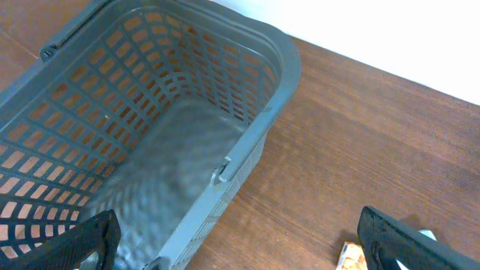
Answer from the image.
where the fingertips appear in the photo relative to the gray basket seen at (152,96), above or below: below
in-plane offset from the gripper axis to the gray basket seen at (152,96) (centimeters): 17.5 to the left, then 7.0 down
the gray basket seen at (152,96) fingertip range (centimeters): 43.9
